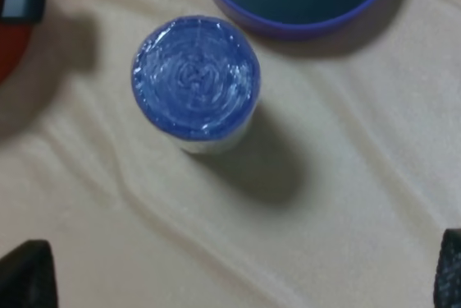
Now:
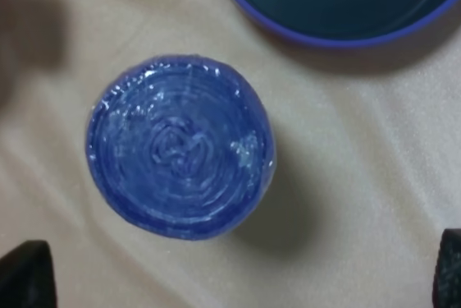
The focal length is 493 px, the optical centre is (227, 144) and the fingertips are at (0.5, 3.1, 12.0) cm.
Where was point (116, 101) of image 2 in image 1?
[152, 47]
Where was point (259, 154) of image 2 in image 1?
[250, 74]
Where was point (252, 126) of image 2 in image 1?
[243, 57]
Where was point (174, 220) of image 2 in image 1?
[195, 126]
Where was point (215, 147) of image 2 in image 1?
[220, 73]
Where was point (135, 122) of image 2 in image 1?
[165, 60]
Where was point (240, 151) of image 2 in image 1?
[237, 74]
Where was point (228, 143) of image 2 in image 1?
[228, 70]
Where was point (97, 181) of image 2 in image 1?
[141, 103]
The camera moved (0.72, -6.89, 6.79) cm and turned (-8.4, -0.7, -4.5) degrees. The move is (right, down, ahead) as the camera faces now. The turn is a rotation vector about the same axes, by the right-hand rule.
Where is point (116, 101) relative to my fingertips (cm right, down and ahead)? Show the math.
Match in image 1: (152, 47)
Lens distortion: small
Without the rotation = (152, 47) rotated by (8.4, 0.7, 4.5) degrees = (166, -36)
Disparity in y = -36 - 101 = -137 px
Pixels from centre = -36 - 144 = -180 px
Depth = (focal length · move down - pixels from centre · move ahead) / disparity = (493 · (-6.89) - (-180) · 6.79) / (-137) = (-3396.77 - (-1222.2)) / (-137) = -2174.57 / (-137) = 15.9 cm
Right of the camera = (x - centre x) · depth / focal length = (116 - 227) · 15.9 / 493 = -3.6 cm
Down from the camera = (y - centre y) · depth / focal length = (101 - 144) · 15.9 / 493 = -1.4 cm
From the fingertips = (right, down, depth) - fingertips = (-3.6, -1.4, 15.9) - (0.5, 3.1, 12.0) = (-4.1, -4.5, 3.9) cm
Between the fingers? no
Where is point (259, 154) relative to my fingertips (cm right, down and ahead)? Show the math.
Match in image 1: (250, 74)
Lens distortion: small
Without the rotation = (250, 74) rotated by (8.4, 0.7, 4.5) degrees = (265, 1)
Disparity in y = 1 - 154 = -153 px
Pixels from centre = 1 - 144 = -143 px
Depth = (focal length · move down - pixels from centre · move ahead) / disparity = (493 · (-6.89) - (-143) · 6.79) / (-153) = (-3396.77 - (-970.97)) / (-153) = -2425.8 / (-153) = 15.9 cm
Right of the camera = (x - centre x) · depth / focal length = (259 - 227) · 15.9 / 493 = 1.0 cm
Down from the camera = (y - centre y) · depth / focal length = (154 - 144) · 15.9 / 493 = 0.3 cm
From the fingertips = (right, down, depth) - fingertips = (1.0, 0.3, 15.9) - (0.5, 3.1, 12.0) = (0.5, -2.8, 3.9) cm
Between the fingers? no
